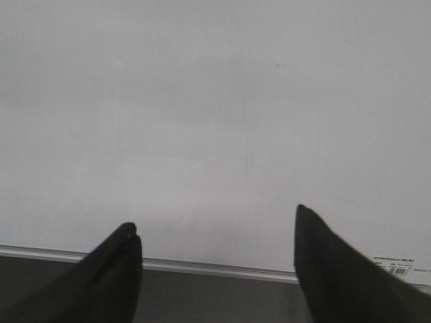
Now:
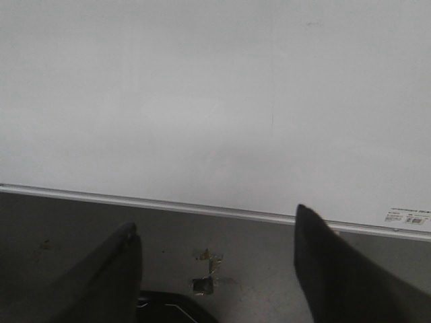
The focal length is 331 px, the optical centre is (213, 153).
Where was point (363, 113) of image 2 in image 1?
[334, 154]
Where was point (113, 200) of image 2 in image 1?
[77, 259]
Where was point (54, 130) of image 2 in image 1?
[19, 178]
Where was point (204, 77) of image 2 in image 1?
[178, 119]
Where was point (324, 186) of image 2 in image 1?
hidden
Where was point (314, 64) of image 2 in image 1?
[284, 105]
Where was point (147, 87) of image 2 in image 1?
[121, 129]
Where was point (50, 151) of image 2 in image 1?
[12, 201]
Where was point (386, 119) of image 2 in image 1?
[358, 160]
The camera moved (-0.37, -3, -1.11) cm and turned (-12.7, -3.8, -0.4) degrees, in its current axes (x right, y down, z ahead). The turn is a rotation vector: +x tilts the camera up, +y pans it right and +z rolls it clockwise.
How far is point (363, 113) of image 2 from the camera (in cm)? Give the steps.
In image 1: (334, 154)
Lens distortion: small
Corrected for the turn = (334, 154) rotated by (12.7, 3.8, 0.4) degrees = (363, 79)
Disparity in y = 79 − 113 = -34 px
Pixels from centre = 79 − 153 = -74 px
Depth = (focal length × move down − pixels from centre × move ahead) / disparity = (331 × (-3) − (-74) × (-1.11)) / (-34) = (-993 − 82.14) / (-34) = -1075.14 / (-34) = 31.6 cm
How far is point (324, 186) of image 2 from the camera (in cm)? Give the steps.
In image 1: hidden, so can't triangulate
Depth ≈ 37.9 cm
